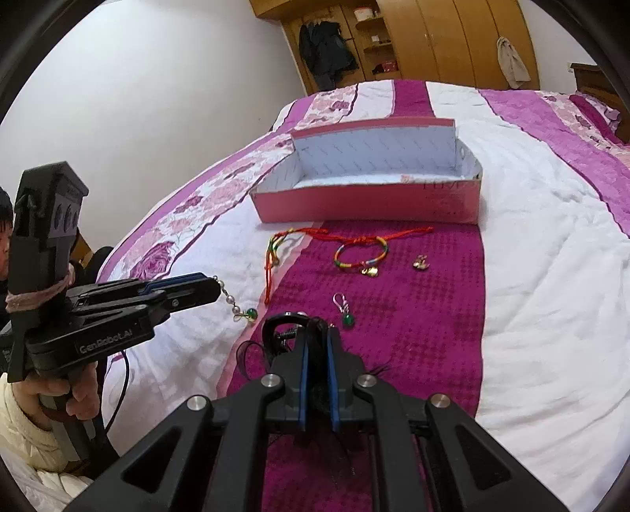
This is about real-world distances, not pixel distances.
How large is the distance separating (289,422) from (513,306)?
170 mm

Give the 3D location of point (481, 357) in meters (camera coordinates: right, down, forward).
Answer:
(0.106, 0.054, 0.121)

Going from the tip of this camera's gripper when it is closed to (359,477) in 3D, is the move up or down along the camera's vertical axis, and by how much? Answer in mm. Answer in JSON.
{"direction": "down", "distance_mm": 78}

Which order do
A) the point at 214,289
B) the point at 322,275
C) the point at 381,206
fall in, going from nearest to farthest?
the point at 214,289, the point at 322,275, the point at 381,206

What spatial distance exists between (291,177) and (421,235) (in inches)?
9.77

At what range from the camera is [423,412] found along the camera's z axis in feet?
0.198

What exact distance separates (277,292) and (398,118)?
297 millimetres

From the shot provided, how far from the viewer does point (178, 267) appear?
30.6cm

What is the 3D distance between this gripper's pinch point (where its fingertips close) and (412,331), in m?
0.069

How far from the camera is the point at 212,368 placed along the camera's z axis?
18.0cm

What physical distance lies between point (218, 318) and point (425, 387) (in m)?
0.187

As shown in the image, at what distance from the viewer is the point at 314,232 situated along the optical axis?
0.867 feet

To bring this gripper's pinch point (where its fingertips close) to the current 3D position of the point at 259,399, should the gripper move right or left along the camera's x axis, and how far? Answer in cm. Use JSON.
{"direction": "left", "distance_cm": 1.8}

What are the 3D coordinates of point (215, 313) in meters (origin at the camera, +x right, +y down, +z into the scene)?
(-0.098, 0.039, 0.223)

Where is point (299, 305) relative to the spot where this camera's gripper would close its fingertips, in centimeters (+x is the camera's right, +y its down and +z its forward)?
(-1.4, -0.9, 7.1)

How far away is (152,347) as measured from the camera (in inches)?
8.30

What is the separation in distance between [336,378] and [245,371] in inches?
4.74

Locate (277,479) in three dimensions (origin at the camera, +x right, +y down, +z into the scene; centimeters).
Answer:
(-2.3, 12.6, 10.6)

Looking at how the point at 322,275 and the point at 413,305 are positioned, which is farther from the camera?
the point at 322,275

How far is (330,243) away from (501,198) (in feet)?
0.727

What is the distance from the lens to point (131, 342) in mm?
89

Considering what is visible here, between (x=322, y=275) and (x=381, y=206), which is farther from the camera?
(x=381, y=206)

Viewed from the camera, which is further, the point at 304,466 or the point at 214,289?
the point at 214,289

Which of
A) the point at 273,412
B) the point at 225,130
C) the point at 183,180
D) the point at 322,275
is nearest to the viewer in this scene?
the point at 273,412

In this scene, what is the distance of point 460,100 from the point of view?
29.11 inches

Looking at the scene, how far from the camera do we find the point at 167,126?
51.80 inches

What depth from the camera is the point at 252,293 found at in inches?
8.90
